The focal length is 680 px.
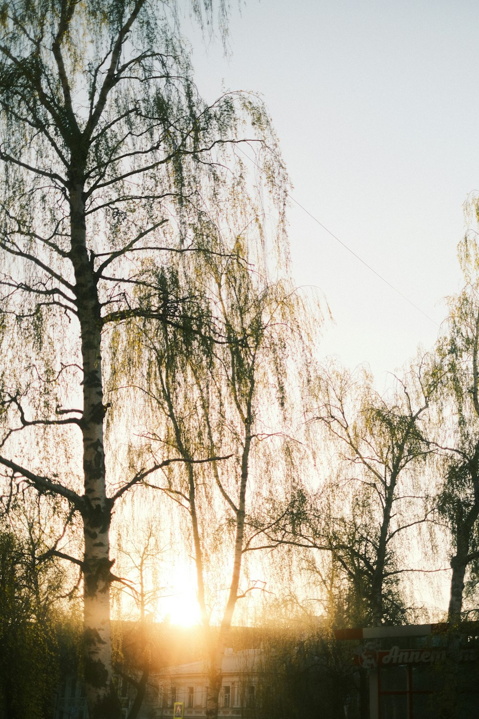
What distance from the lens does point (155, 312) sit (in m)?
7.07

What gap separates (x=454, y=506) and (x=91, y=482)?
37.4ft

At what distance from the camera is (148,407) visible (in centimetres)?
780

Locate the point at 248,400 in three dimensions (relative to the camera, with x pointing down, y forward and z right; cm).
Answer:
(57, 948, 12)

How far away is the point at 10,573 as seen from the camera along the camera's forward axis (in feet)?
22.3

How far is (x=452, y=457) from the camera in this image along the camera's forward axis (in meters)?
17.1

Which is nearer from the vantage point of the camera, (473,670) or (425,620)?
(473,670)

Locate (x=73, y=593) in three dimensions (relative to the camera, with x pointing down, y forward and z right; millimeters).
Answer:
(2444, 7113, -1739)

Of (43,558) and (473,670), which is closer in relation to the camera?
(43,558)

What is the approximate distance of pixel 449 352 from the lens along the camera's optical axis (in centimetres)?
1755

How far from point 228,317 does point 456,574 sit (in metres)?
10.6

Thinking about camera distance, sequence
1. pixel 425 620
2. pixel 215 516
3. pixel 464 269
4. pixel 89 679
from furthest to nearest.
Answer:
pixel 425 620 > pixel 464 269 > pixel 215 516 > pixel 89 679

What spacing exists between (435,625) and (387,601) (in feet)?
23.2

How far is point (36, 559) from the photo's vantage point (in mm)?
6746

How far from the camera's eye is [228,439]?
11094mm

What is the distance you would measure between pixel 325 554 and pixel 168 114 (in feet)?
45.4

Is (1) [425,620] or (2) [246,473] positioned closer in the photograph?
(2) [246,473]

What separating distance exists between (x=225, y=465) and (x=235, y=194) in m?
5.75

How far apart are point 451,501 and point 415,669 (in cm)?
553

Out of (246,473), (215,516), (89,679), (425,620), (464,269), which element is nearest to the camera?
(89,679)

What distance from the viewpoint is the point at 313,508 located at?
56.6 feet

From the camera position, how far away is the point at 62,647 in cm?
3108

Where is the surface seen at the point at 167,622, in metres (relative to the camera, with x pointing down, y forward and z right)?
(11.51, 29.83, -3.14)
